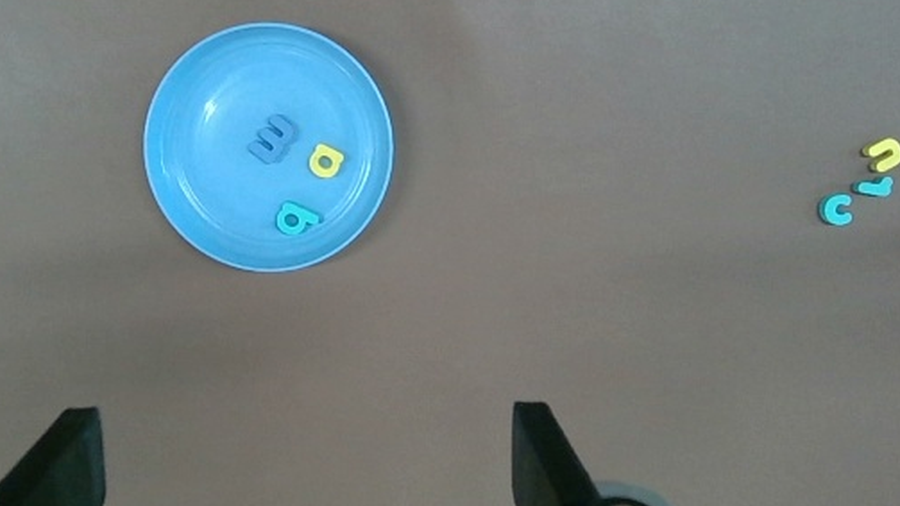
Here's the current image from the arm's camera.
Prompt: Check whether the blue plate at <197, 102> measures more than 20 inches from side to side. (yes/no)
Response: No.

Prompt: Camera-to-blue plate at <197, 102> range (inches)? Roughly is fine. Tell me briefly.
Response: It's roughly 22 inches from the lens.

